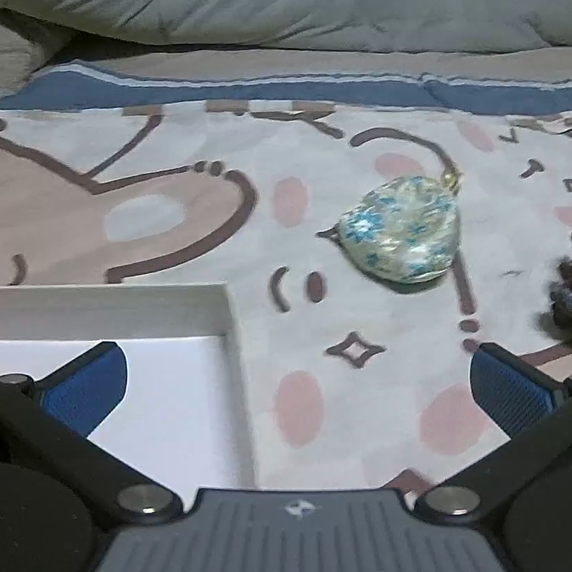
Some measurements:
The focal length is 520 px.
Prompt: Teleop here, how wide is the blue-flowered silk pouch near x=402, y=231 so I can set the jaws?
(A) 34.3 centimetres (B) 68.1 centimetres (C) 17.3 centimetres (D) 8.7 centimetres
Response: D

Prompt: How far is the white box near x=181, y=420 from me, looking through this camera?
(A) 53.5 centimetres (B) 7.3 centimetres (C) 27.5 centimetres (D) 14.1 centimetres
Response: C

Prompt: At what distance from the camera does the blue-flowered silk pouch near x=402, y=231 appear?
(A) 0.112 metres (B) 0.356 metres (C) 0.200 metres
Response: B

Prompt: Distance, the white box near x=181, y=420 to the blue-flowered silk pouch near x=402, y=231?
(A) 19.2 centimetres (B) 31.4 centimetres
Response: A

